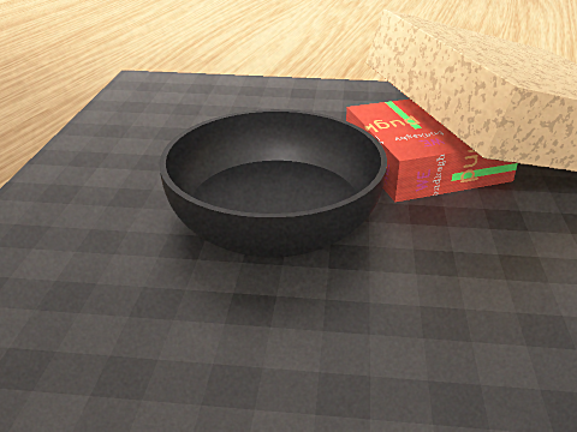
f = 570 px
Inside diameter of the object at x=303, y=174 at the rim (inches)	4.6 inches
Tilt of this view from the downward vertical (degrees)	56 degrees
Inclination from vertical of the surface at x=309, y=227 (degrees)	5 degrees
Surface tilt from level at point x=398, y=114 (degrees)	0 degrees
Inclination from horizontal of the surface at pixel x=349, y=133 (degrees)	86 degrees
